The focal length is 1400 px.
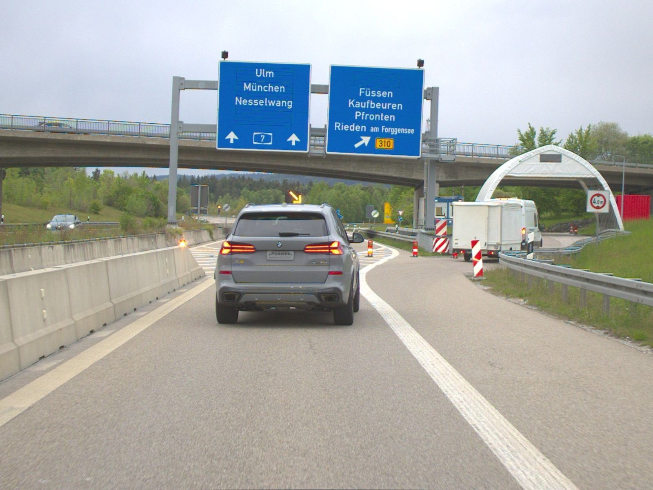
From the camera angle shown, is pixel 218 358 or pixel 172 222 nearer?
pixel 218 358

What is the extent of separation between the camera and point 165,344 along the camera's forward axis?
56.6ft

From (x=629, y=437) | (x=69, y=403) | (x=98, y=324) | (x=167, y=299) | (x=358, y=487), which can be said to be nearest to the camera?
(x=358, y=487)

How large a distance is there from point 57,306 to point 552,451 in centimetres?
768

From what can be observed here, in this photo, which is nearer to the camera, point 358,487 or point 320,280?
point 358,487

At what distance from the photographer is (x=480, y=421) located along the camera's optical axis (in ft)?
35.6

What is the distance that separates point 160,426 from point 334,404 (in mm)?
1888

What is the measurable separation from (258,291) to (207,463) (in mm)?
10233

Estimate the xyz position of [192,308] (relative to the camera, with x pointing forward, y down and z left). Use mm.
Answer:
(24255, 1102, 2329)

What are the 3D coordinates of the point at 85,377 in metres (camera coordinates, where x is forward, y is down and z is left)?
(13.52, 1.27, 2.34)

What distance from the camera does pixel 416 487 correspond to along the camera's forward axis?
8.13m

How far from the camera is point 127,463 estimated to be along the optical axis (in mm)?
8805

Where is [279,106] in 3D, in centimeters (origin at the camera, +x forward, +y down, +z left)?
(7932, -781, 268)

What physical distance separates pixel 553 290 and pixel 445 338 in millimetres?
10247

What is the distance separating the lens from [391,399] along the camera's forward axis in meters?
12.1

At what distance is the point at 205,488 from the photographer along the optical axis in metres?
7.97

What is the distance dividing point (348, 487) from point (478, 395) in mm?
4569

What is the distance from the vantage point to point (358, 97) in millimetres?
79336

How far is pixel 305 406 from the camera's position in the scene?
38.0ft

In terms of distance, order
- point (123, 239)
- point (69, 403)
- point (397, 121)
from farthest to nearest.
point (397, 121) > point (123, 239) > point (69, 403)

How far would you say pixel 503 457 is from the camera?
9.23m

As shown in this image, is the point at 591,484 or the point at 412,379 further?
the point at 412,379

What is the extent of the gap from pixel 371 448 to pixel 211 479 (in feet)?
4.88
